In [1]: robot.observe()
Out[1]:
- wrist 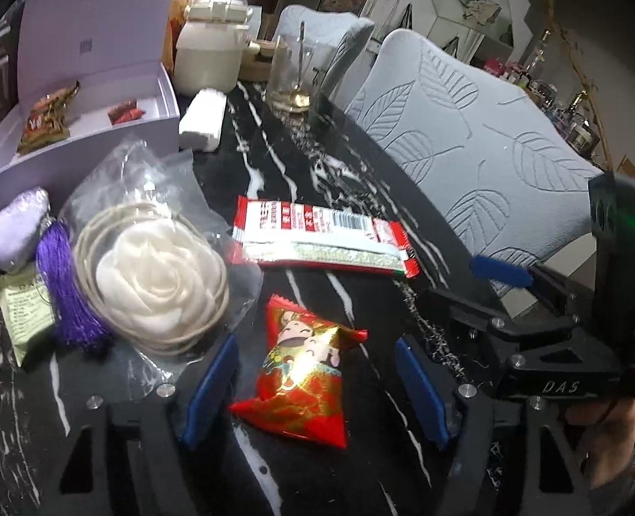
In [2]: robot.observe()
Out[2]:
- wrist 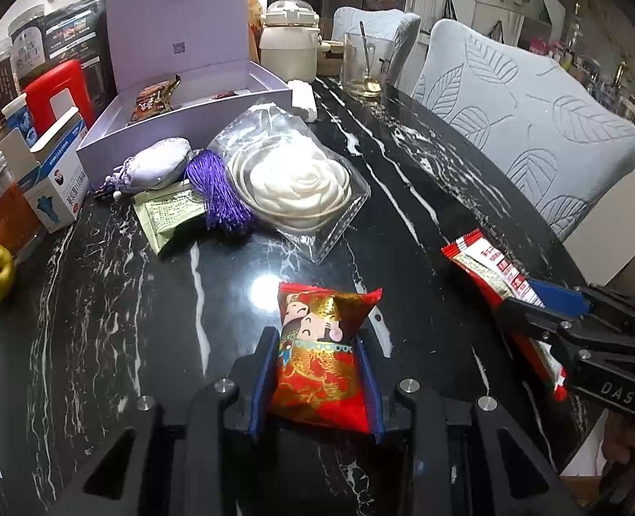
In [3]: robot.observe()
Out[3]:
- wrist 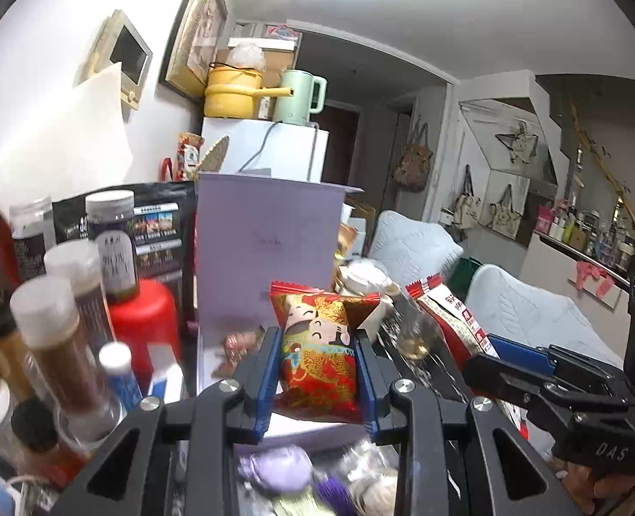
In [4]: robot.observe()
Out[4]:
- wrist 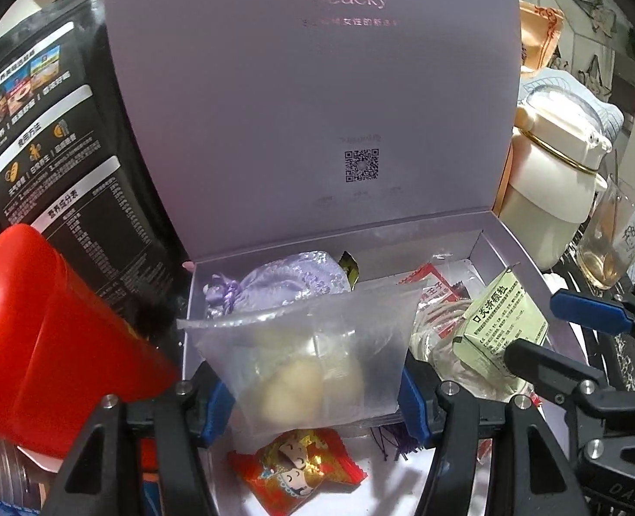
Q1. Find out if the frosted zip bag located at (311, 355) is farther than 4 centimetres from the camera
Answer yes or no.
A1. Yes.

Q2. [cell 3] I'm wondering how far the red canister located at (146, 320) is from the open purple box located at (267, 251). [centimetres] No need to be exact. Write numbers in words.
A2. Twenty-one centimetres.

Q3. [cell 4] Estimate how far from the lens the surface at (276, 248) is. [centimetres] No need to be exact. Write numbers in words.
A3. Sixteen centimetres.

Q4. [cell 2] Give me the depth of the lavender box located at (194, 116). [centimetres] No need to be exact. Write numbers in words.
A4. Twenty centimetres.

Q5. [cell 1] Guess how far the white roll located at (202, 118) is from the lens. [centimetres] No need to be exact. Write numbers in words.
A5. Twenty-two centimetres.

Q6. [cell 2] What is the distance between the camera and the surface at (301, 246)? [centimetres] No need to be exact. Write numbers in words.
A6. Seventeen centimetres.

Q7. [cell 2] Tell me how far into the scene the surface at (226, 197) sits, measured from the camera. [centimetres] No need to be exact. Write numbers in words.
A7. Sixteen centimetres.

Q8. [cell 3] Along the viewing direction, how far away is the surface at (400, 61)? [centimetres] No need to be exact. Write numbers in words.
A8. One hundred fifty-nine centimetres.

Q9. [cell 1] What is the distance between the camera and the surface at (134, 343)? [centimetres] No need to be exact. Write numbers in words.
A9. Ten centimetres.

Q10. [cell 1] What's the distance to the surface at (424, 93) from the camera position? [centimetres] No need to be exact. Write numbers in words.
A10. Thirty-four centimetres.

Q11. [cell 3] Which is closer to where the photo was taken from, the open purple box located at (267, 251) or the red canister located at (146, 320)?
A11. The red canister.

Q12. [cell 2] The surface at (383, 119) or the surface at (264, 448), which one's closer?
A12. The surface at (264, 448).

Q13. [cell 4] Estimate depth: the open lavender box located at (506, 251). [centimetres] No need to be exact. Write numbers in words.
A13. Sixteen centimetres.

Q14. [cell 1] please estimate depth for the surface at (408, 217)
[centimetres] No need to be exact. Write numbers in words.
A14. Twenty-six centimetres.

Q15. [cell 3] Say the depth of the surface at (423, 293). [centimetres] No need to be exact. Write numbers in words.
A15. Fifteen centimetres.

